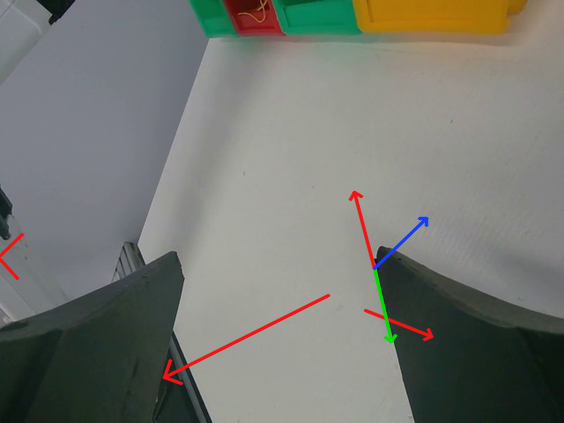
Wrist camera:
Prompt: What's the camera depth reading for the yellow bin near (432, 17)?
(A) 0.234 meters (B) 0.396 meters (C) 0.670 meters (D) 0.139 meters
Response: (A)

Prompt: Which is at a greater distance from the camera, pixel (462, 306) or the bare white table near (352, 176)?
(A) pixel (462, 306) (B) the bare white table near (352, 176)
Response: (B)

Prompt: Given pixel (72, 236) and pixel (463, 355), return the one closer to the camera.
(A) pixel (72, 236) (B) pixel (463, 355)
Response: (B)

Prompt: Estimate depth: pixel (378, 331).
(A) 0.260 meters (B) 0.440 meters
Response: (A)

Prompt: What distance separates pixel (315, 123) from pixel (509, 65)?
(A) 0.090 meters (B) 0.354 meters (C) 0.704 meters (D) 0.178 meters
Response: (D)

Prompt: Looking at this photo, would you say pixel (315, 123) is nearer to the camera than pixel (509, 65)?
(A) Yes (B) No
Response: (B)

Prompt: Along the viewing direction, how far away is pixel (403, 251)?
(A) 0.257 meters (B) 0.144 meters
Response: (A)

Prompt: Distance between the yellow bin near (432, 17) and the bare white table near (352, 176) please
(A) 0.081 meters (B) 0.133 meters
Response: (B)

